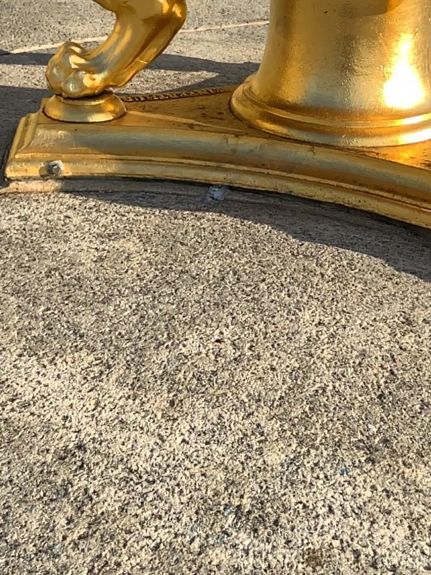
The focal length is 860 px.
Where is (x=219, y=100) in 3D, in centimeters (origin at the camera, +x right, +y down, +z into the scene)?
(1, -26, 118)

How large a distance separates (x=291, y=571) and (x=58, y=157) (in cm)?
70

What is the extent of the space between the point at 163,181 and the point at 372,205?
27 cm

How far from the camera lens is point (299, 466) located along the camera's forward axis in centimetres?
66

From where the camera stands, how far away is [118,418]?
0.71 meters

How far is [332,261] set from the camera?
94 cm

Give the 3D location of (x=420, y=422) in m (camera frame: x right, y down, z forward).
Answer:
(0.17, 0.11, 0.71)

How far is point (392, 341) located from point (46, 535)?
0.37 metres

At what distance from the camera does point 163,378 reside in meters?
0.76

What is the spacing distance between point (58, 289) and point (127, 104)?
369mm

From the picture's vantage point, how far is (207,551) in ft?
1.94

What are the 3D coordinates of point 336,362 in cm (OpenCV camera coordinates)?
(11, 7, 78)

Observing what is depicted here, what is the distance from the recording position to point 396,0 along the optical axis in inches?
40.4

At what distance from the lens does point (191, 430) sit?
2.29ft

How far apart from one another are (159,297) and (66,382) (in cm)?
16

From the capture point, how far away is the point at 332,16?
1052mm

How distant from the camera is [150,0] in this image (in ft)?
3.52
